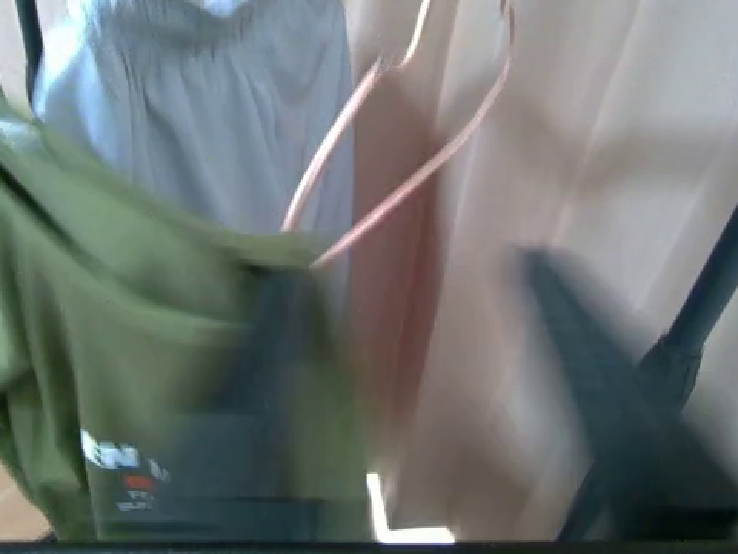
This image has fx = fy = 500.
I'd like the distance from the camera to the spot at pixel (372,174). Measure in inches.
24.1 inches from the camera.

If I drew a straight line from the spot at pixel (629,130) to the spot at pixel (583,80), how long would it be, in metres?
roughly 0.064 metres

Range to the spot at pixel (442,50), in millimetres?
507 millimetres, roughly.

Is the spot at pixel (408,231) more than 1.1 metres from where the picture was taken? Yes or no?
No.

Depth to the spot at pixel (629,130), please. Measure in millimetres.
Somewhere near 459 millimetres.

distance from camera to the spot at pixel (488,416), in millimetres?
Somewhere near 711 millimetres.

